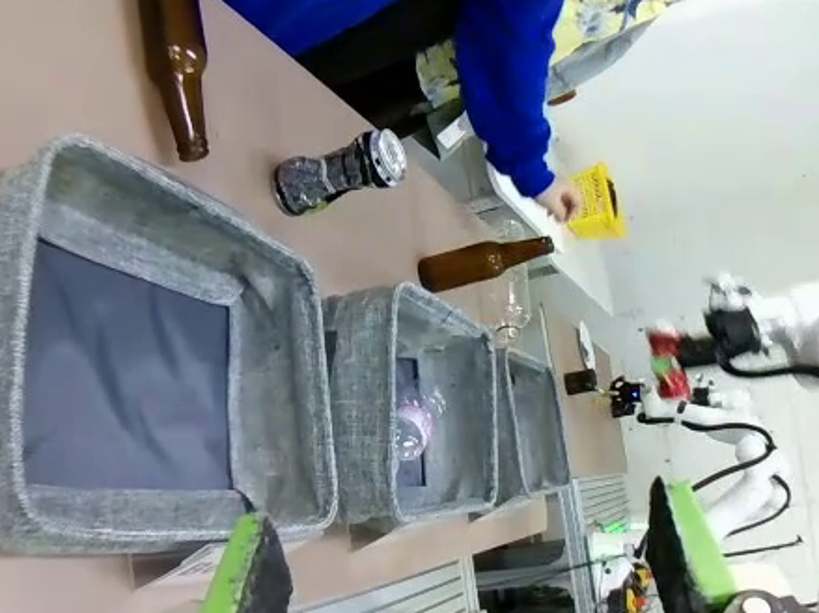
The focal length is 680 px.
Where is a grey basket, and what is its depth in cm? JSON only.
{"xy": [111, 213], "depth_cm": 42.5}
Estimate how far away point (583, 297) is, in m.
2.752
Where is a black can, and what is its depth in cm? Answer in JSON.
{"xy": [310, 185], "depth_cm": 64.7}
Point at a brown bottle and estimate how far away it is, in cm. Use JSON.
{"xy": [168, 4], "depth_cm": 48.7}
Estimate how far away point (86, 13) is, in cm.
44.6
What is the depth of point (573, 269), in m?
2.378
